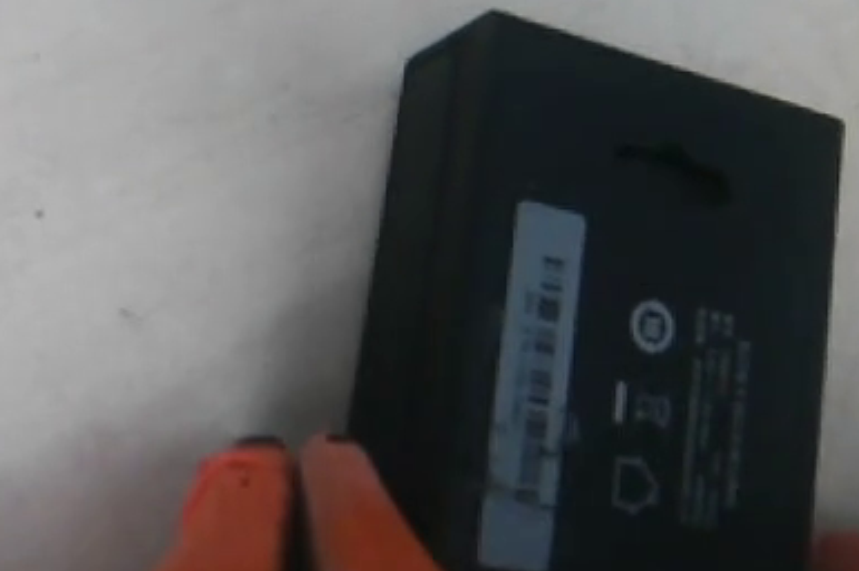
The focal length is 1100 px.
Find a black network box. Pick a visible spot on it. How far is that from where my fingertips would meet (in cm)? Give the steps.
Where the fingertips would meet: pixel (302, 517), depth ≈ 12.0 cm
Black network box: pixel (585, 413), depth ≈ 12.6 cm
Forward = object depth - fingertip depth = 12.6 - 12.0 = 0.6 cm
Right of the fingertips ≈ 3.2 cm
Down from the fingertips ≈ -1.0 cm
Straight-line distance = √(forward² + right² + down²) = √(0.6² + 3.2² + (-1.0)²) = 3.4 cm
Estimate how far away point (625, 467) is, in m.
0.127
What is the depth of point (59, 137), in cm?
13.1
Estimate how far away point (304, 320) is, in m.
0.141
